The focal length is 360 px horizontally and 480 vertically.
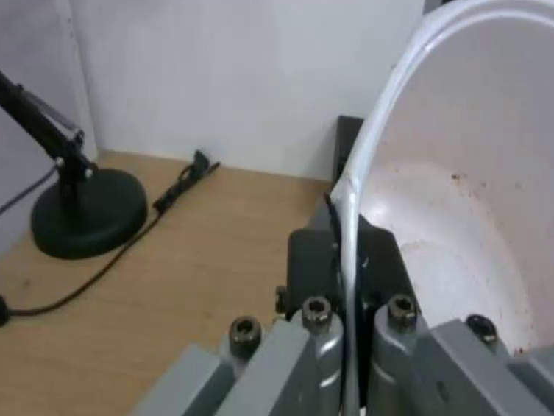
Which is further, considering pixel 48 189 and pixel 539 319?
pixel 48 189

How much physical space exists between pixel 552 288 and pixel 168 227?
46.0cm

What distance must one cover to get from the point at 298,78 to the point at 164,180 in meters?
0.257

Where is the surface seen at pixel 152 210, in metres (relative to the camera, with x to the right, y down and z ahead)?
(-0.188, 0.003, 0.557)

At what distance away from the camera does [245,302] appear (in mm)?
433

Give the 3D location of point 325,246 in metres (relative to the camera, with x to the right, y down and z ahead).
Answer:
(0.016, 0.009, 0.115)

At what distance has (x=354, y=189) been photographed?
120 millimetres

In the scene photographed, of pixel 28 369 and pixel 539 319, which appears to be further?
pixel 28 369

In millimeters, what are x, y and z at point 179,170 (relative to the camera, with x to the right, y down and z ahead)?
(-170, -49, 642)

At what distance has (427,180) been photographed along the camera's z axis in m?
0.204

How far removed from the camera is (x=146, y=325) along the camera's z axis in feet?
1.333

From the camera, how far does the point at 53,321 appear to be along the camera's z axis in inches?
16.03

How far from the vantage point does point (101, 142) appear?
686mm

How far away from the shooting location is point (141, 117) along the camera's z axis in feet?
2.138

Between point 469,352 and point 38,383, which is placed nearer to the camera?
point 469,352

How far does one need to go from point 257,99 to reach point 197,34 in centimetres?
11.8

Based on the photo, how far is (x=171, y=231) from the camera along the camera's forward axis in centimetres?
52.4

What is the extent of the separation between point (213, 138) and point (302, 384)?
1.934 ft

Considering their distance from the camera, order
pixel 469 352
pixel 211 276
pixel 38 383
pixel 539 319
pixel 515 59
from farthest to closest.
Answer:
1. pixel 211 276
2. pixel 38 383
3. pixel 539 319
4. pixel 515 59
5. pixel 469 352

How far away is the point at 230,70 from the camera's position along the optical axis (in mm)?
591

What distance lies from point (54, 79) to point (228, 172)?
0.962 ft

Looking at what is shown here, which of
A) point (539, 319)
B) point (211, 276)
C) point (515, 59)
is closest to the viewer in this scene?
point (515, 59)

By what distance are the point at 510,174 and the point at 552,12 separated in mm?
69
